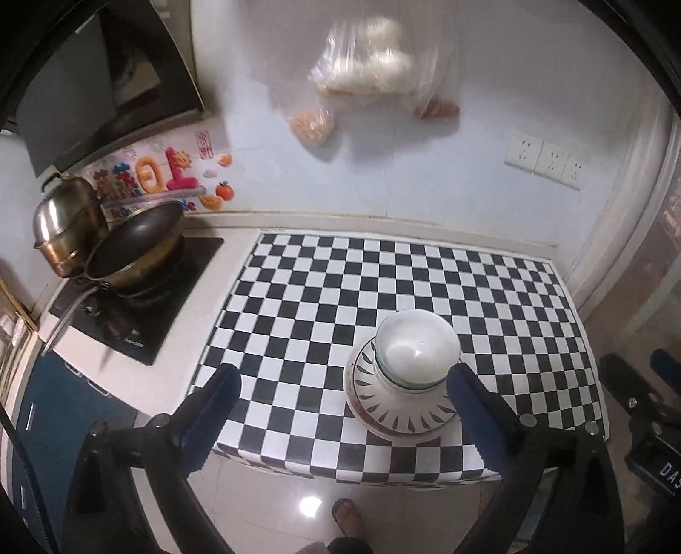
Comparing how far the surface at <275, 88> and the surface at <133, 232> are from the camera, the farther is the surface at <133, 232>.
Relative to the camera, the surface at <324, 168> sits at a depth of 0.61 m.
In the depth comparison of the surface at <432, 94> and the surface at <492, 358>, the closer one is the surface at <432, 94>.
The distance between the lens and the surface at <228, 115> is 0.51 m.
The surface at <530, 342> lies at roughly 0.48 m from the camera.
